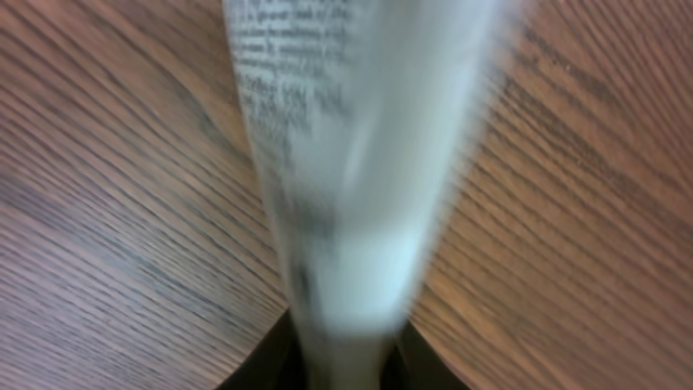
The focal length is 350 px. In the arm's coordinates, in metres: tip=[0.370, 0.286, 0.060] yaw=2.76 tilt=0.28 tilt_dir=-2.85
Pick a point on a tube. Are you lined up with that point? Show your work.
Tube: at (357, 69)
Where the gripper would land: (312, 236)
Error right in the picture ≈ 0.020 m
Error up in the picture ≈ 0.071 m
Picture right, in the arm's axes = (cos(yaw), sin(yaw)) = (cos(2.76), sin(2.76)) = (-0.928, 0.372)
Picture up, in the arm's axes = (-sin(yaw), cos(yaw)) = (-0.372, -0.928)
Move = error right * picture right + error up * picture up = 0.020 * (-0.928, 0.372) + 0.071 * (-0.372, -0.928) = (-0.045, -0.058) m
New position = tip + move = (0.370, 0.286) + (-0.045, -0.058) = (0.325, 0.228) m
Distance to move = sqrt((-0.045)^2 + (-0.058)^2) = 0.073 m
Lined up (within 0.02 m)? 0.073 >= 0.02, so no
